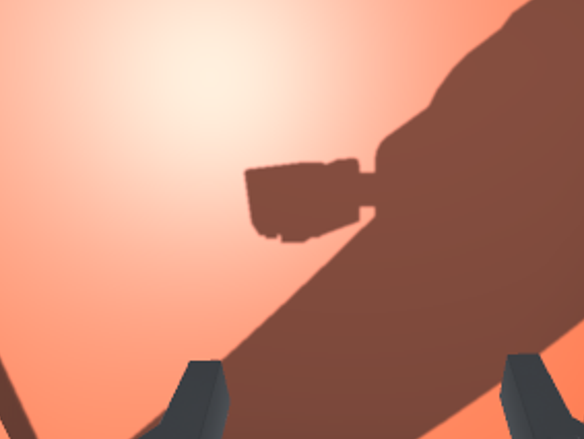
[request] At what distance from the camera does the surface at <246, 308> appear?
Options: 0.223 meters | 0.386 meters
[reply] 0.223 meters
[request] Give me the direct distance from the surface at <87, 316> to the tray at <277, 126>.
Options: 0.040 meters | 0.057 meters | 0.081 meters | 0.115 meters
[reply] 0.115 meters
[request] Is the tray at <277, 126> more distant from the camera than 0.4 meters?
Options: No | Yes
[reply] No
